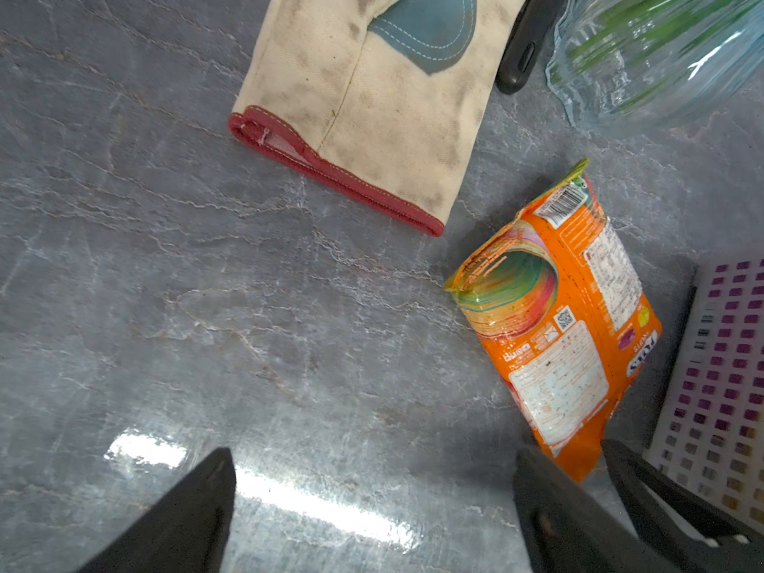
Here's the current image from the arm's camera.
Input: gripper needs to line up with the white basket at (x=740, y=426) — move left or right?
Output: Right
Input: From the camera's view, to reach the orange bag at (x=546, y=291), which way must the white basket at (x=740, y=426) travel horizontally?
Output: Left
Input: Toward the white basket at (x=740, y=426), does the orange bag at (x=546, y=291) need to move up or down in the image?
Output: Down
